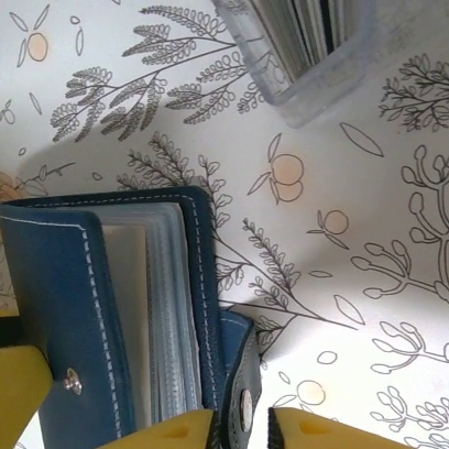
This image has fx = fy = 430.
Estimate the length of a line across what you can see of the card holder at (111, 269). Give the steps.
Real size ~ 6.5 cm
Edges: (43, 353), (239, 315)
Apparent size = sqrt((239 - 43)**2 + (353 - 315)**2) = 200 px
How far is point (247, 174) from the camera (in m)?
0.128
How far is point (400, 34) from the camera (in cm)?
10.4
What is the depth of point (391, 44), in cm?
10.5
